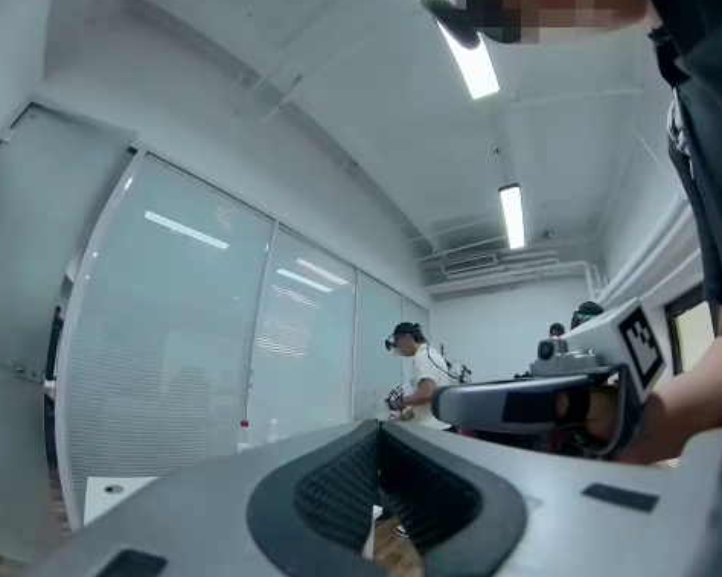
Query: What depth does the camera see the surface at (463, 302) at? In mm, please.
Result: 4107 millimeters
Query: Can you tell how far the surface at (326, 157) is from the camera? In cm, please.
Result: 260.5 centimeters
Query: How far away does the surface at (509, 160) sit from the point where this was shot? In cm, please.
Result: 216.8 centimeters
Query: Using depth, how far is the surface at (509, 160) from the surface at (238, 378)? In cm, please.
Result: 334.1 centimeters
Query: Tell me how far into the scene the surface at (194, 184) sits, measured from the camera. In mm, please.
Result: 1381 millimeters
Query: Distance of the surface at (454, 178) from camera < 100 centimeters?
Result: No
